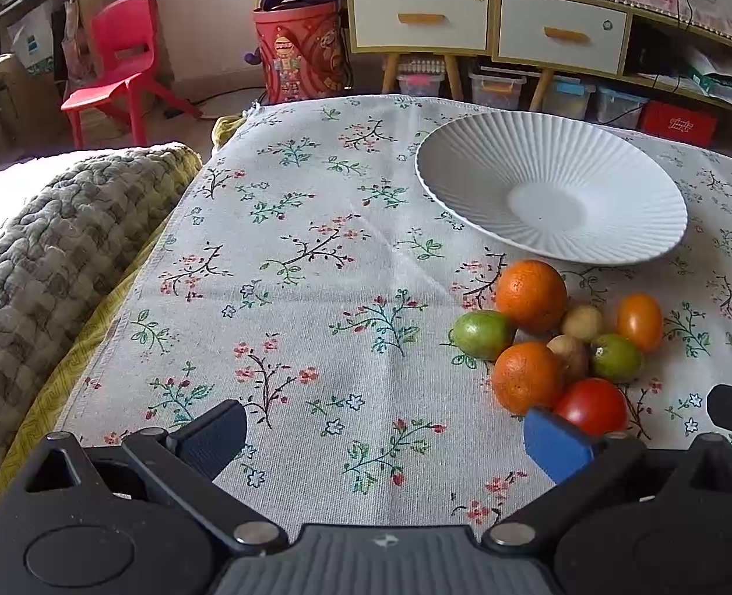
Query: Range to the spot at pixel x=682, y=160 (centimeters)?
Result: Around 39.3 cm.
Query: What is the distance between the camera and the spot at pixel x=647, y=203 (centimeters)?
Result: Around 28.0 cm.
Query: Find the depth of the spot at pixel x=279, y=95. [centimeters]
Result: Around 120.6 cm.
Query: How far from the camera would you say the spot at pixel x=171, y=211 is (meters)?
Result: Around 0.365 m.
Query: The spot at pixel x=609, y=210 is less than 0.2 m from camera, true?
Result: No.
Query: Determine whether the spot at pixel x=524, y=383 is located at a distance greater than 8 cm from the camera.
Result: Yes.
